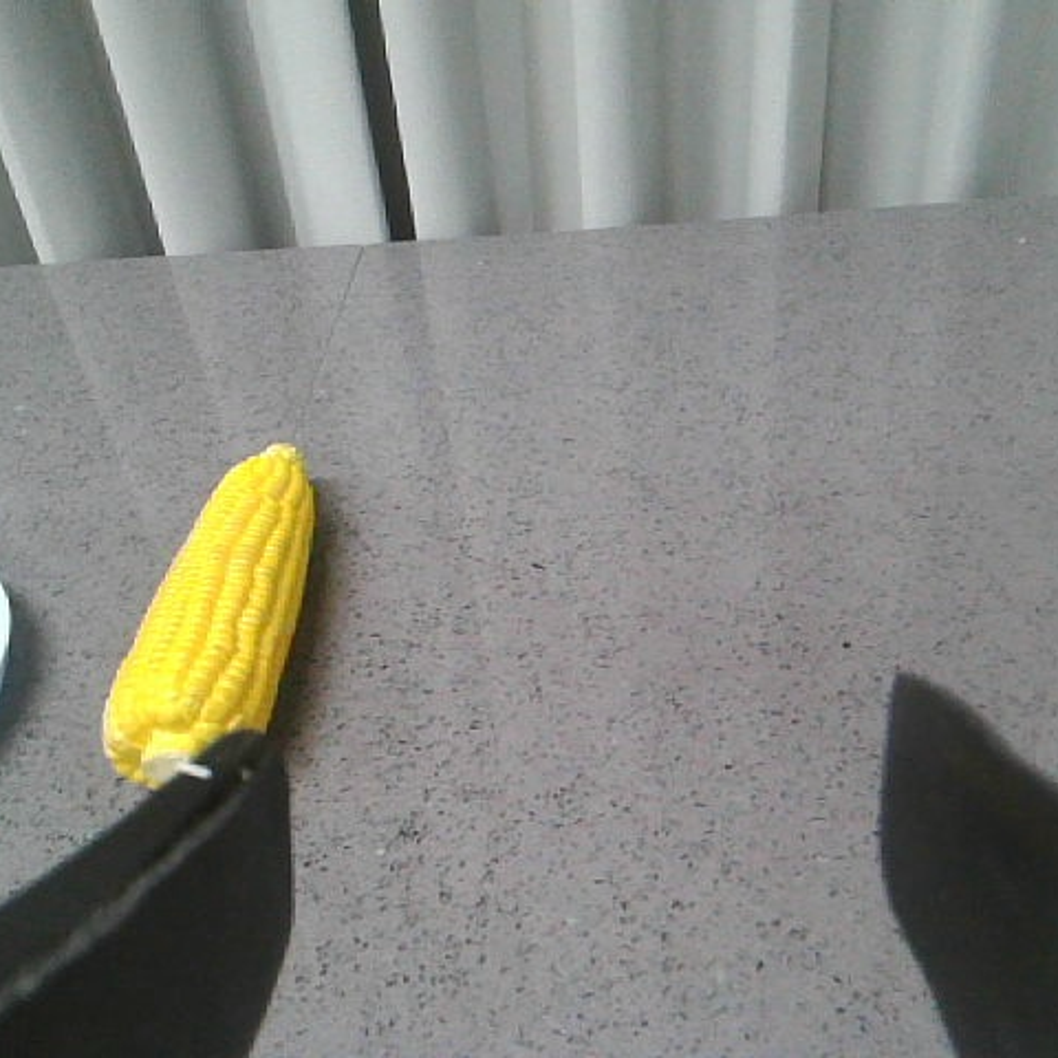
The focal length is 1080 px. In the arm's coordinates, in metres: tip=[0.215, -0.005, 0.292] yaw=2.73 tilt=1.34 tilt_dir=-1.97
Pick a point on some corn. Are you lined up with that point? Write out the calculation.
Corn: at (219, 611)
Going straight down, the gripper lands: below the image
Offset right in the image ≈ -0.134 m
Offset up in the image ≈ 0.202 m
Image right, in the arm's axes = (cos(yaw), sin(yaw)) = (cos(2.73), sin(2.73)) = (-0.916, 0.400)
Image up, in the arm's axes = (-sin(yaw), cos(yaw)) = (-0.400, -0.916)
Move = offset right × image right + offset up × image up = -0.134 × (-0.916, 0.400) + 0.202 × (-0.400, -0.916) = (0.042, -0.239) m
Goal = tip + move = (0.215, -0.005) + (0.042, -0.239) = (0.257, -0.244) m
Length of the move = √(0.042² + (-0.239)²) = 0.243 m
Lined up (within 0.02 m)? 0.243 ≥ 0.02, so no
